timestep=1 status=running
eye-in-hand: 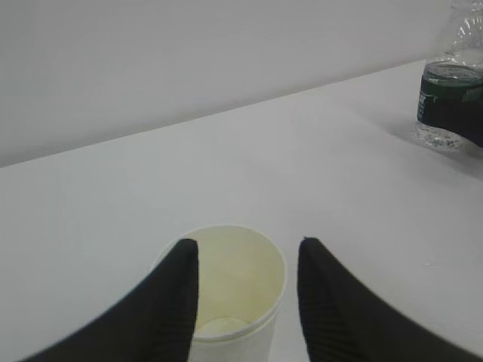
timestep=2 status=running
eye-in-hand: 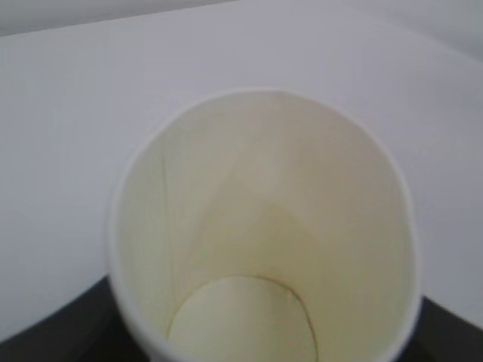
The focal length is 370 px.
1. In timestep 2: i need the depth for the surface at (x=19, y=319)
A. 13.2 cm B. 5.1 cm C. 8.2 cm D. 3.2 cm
A
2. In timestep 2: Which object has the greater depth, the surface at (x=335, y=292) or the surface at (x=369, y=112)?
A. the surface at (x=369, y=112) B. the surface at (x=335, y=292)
A
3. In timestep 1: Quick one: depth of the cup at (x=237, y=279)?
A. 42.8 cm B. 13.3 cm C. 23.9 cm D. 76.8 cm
C
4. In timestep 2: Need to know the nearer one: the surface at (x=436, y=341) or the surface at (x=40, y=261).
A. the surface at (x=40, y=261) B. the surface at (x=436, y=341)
B
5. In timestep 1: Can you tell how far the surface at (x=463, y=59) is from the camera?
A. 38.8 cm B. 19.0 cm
A
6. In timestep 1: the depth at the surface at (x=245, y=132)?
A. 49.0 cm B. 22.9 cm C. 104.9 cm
A
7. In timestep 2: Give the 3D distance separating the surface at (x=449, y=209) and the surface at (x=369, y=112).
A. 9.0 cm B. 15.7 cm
A
